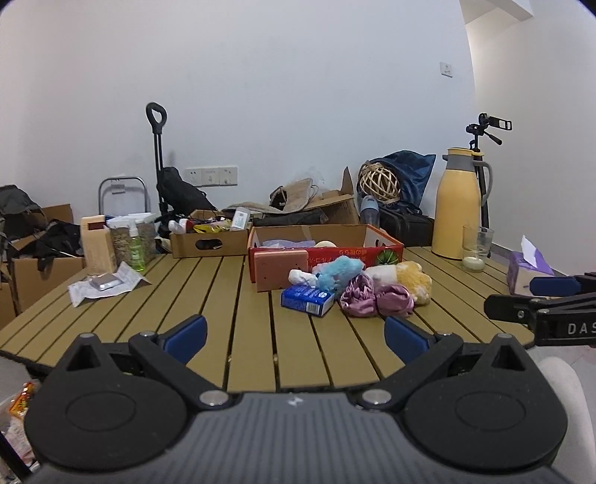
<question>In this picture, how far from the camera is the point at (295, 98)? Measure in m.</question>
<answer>1.164 m, roughly.</answer>
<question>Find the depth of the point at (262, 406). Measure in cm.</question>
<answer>Roughly 5.6 cm from the viewpoint.</answer>
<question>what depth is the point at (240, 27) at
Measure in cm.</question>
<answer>102.1 cm.</answer>
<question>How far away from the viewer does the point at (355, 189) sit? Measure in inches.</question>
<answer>51.6 in from the camera.</answer>
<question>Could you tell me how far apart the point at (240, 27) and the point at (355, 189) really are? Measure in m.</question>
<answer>I'd say 1.014 m.</answer>
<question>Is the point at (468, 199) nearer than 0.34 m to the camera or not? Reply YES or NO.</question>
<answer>NO</answer>
